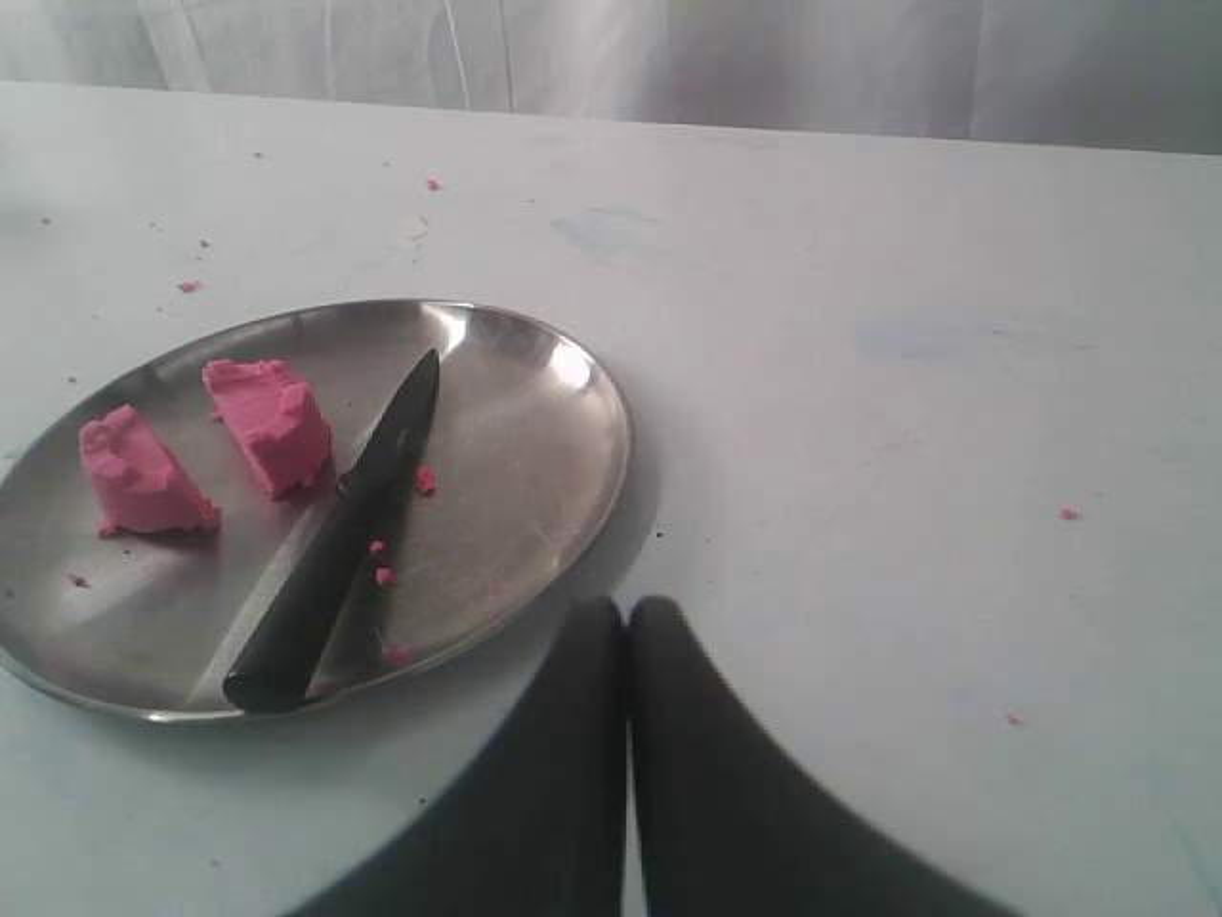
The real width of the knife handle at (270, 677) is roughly 0.02 m.
